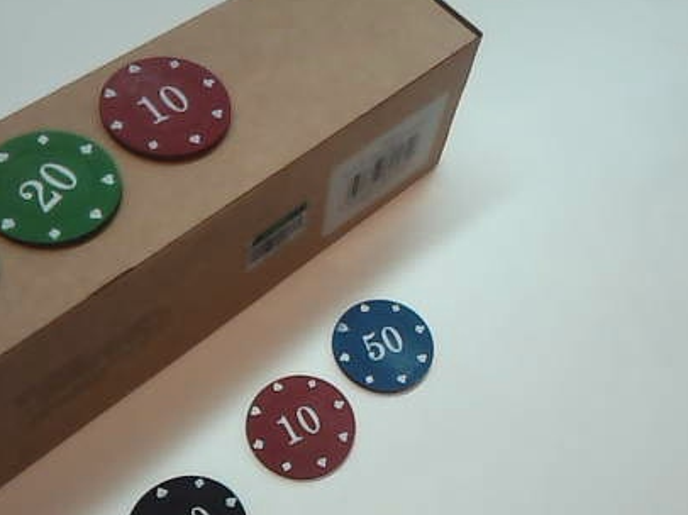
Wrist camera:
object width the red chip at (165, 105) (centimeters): 3.8
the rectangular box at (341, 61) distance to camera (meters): 0.255
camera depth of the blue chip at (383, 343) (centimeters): 28.9
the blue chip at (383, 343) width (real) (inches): 1.5
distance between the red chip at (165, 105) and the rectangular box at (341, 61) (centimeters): 6.1
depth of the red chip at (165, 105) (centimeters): 23.2
